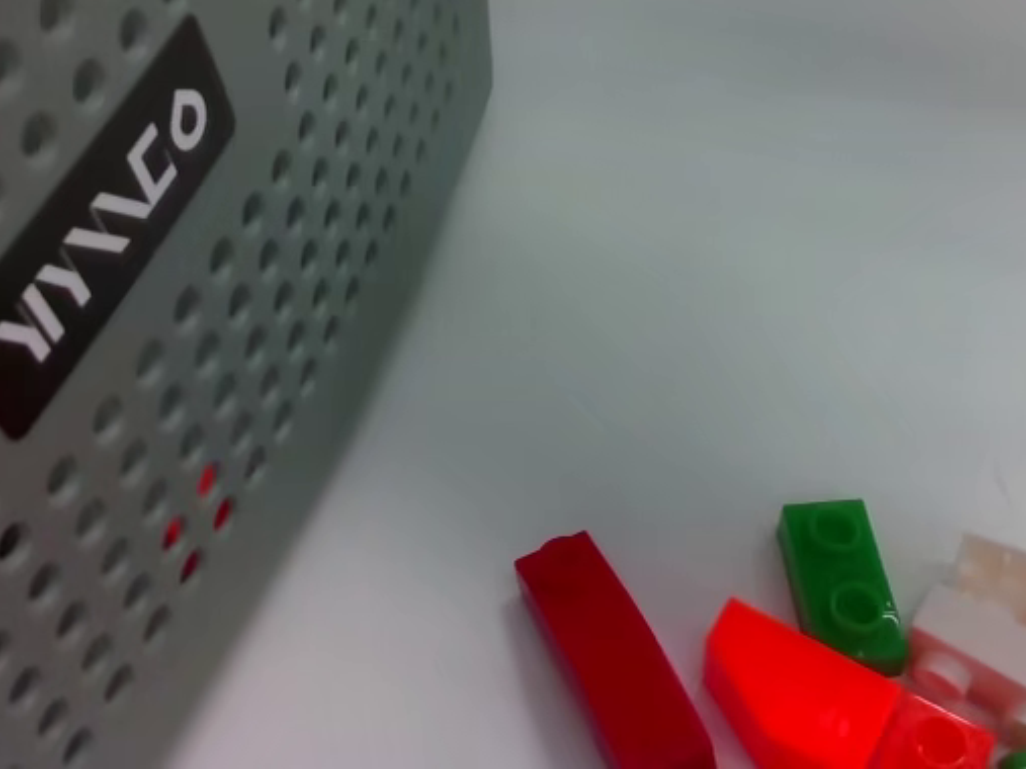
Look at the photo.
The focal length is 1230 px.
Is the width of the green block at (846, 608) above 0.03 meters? no
